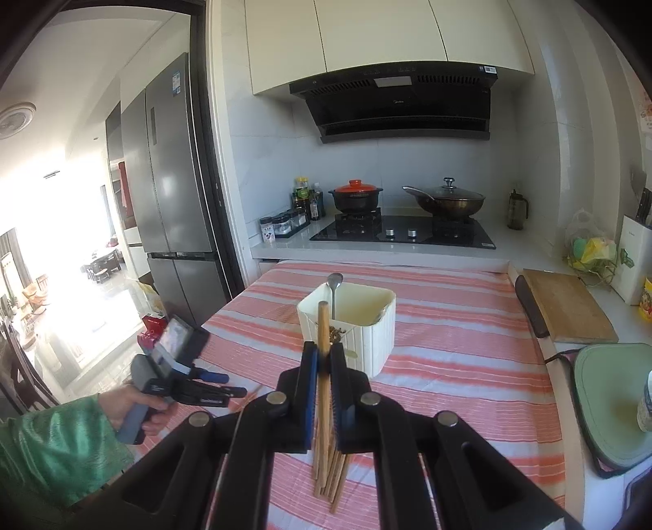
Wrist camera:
[request] Going by the photo, to move the fridge at 177,221 to where the black pot at 349,201 is, would you go right or left?
[reply] Right
[request] In the picture, does the path from the cream ribbed holder box at 365,312 to the black pot at 349,201 go down or up?
[reply] Up
[request] If someone dragged the fridge at 177,221 to the cream ribbed holder box at 365,312, would that drag bring the object closer to the camera or farther from it?
[reply] Closer
[request] Hey, can you tell me if the black pot at 349,201 is narrower than 100 mm? Return a boolean.
[reply] False
